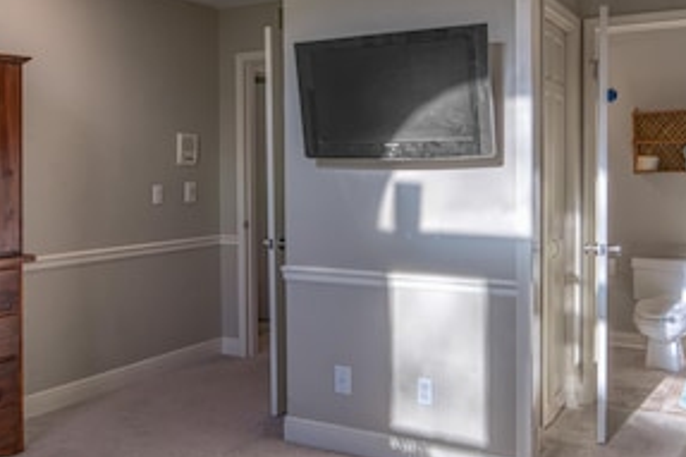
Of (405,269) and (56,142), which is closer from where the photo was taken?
(405,269)

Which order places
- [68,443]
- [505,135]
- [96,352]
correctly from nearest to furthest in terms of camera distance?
[505,135] < [68,443] < [96,352]

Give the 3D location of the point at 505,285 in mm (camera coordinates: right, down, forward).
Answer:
(680, 236, 3174)

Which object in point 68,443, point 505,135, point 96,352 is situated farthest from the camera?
point 96,352

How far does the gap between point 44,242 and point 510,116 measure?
2.63m

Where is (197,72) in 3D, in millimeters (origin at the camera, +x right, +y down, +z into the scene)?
(-999, -1071, 5183)

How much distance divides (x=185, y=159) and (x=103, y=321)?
3.94 feet

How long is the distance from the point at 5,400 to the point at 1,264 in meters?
0.63

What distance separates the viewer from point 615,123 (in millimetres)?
5551

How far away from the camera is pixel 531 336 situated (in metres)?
3.15

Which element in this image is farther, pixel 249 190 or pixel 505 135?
pixel 249 190

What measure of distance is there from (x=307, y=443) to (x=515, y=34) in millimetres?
2120

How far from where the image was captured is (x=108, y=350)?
4.61 meters

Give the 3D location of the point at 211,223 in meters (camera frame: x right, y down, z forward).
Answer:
(-0.92, -0.04, 5.34)

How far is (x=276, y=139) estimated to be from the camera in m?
4.04

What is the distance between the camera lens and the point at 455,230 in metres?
3.28

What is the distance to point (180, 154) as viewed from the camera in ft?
16.6

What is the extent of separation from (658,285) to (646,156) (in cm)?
93

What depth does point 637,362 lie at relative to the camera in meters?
5.14

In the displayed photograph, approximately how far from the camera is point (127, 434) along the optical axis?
3.83 meters

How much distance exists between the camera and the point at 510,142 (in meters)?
3.13

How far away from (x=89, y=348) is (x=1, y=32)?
1.83m

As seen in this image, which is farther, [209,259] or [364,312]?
[209,259]
